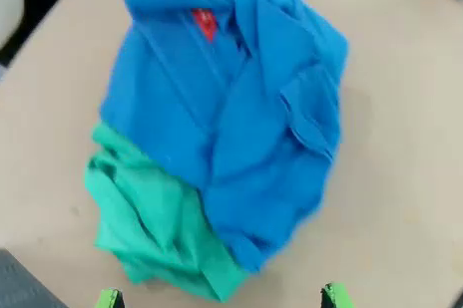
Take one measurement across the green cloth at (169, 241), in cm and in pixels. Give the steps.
Actual span ≈ 17.9 cm
Endpoints: (90, 162), (227, 299)
Apparent span = √((227 − 90)² + (299 − 162)²) = 194 px
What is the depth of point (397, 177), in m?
0.36
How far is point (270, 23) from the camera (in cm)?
24.1
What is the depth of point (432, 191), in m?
0.36
